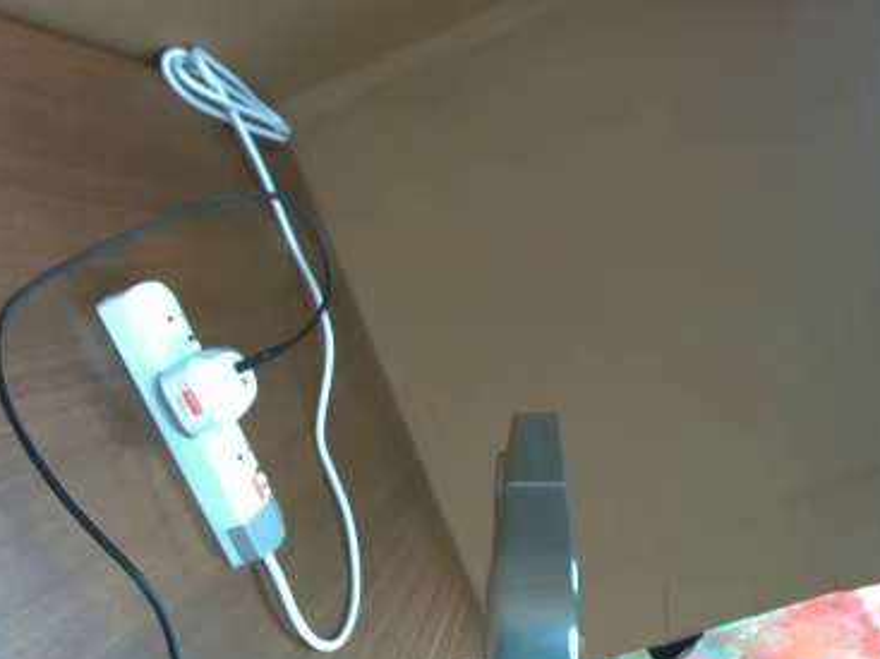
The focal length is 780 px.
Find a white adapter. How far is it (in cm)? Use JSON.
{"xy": [200, 394], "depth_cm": 49.1}
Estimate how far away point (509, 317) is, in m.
0.894
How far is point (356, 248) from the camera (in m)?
0.896
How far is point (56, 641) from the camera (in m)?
0.391
